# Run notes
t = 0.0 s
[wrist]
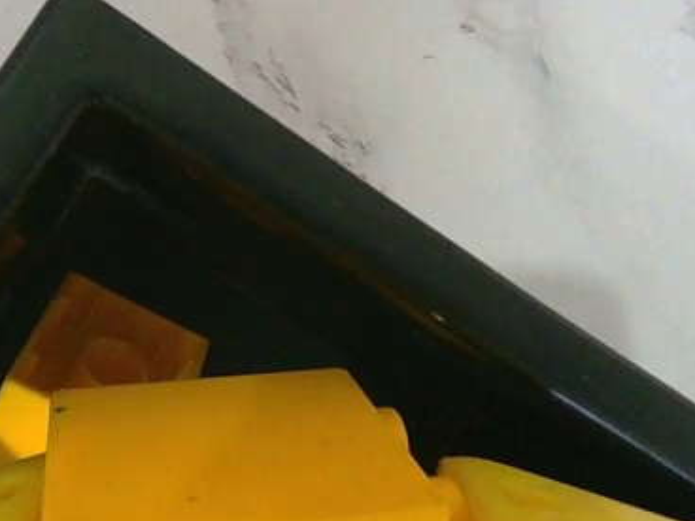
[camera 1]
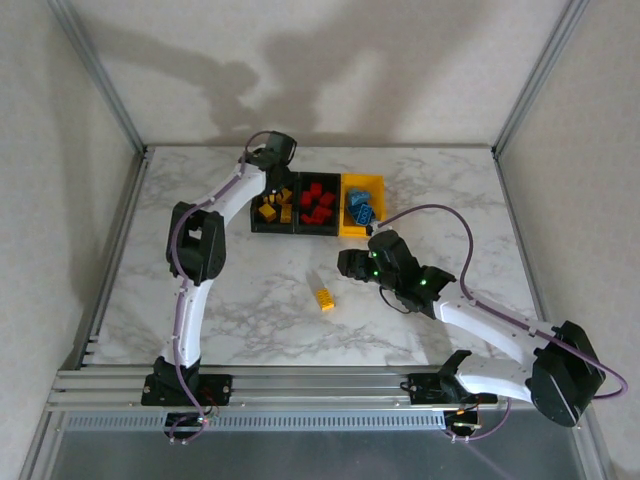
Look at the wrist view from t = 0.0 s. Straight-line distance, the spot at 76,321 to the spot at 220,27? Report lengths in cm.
7.4 cm
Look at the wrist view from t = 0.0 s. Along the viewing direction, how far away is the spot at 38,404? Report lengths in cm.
12.4 cm
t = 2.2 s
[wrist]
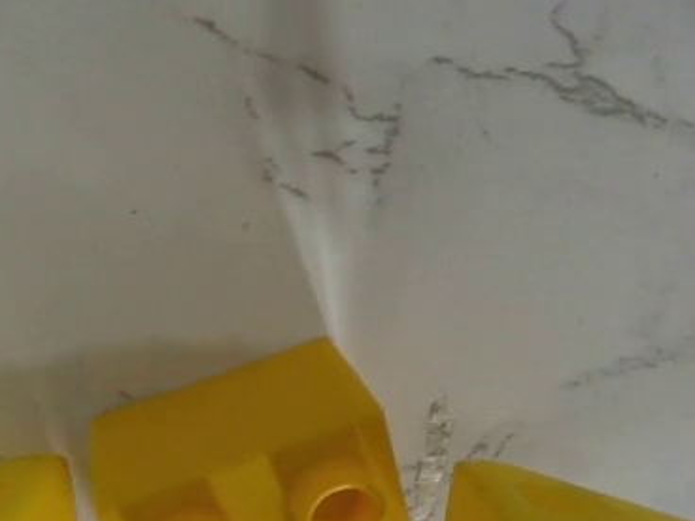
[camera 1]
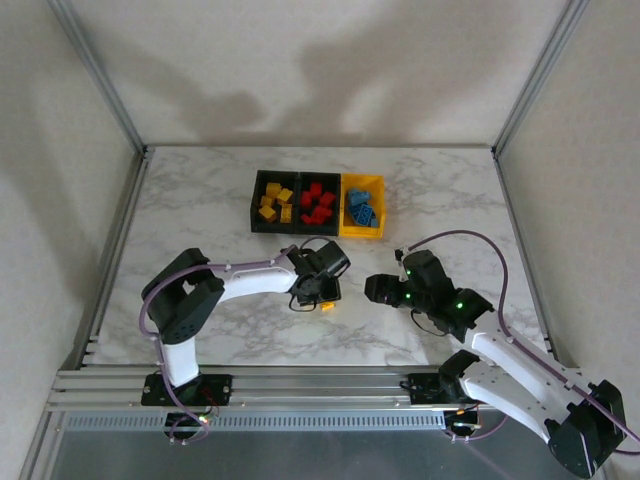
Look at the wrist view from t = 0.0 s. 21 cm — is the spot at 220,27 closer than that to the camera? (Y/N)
Y
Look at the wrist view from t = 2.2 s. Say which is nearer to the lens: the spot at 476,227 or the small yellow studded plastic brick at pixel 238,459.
the small yellow studded plastic brick at pixel 238,459
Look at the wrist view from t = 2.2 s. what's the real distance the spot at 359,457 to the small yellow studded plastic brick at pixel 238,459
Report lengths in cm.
1.3 cm
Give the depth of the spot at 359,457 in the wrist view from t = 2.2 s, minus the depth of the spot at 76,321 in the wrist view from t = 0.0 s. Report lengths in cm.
-5.6 cm
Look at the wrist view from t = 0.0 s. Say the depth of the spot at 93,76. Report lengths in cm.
7.9 cm
